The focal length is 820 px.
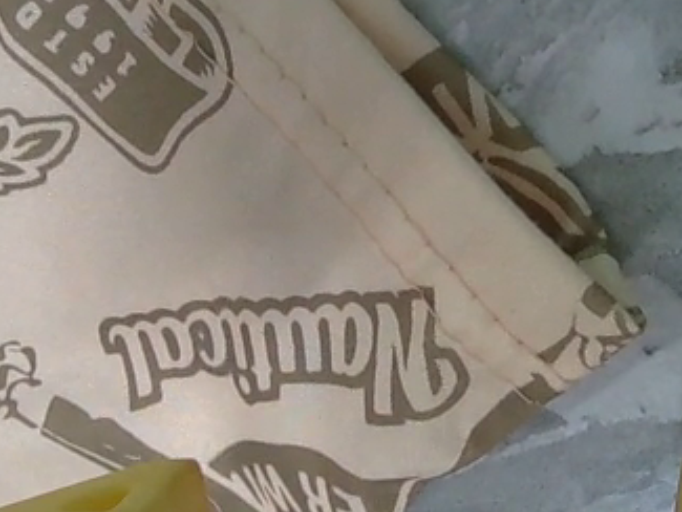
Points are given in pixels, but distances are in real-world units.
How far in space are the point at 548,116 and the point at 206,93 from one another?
4.7 cm

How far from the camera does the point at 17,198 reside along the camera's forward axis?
132 mm

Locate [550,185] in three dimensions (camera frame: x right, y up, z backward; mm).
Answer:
(24, 8, -93)

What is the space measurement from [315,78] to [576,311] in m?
0.043

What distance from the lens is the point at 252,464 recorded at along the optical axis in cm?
13.4

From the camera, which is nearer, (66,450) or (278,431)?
(278,431)

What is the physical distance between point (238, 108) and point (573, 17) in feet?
0.153

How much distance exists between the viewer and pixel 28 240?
5.33 inches

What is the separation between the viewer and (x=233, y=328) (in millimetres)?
126

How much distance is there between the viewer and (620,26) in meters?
0.083

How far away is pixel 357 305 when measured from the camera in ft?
0.362

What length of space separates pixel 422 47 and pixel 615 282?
3.6cm

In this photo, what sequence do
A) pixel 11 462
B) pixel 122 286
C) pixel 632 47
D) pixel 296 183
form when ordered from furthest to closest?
pixel 11 462 → pixel 122 286 → pixel 296 183 → pixel 632 47

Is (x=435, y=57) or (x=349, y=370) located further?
(x=349, y=370)

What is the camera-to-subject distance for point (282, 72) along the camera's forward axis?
0.344 ft

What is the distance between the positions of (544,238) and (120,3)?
0.066 metres

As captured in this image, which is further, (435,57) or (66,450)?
(66,450)

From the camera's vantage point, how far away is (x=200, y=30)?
0.355ft

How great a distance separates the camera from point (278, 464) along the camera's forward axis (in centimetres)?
12.9

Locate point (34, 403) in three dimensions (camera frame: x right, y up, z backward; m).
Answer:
(-0.052, -0.025, -0.150)

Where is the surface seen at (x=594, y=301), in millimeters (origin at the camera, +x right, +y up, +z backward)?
(28, -5, -88)

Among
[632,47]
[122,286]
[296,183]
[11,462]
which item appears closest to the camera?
[632,47]
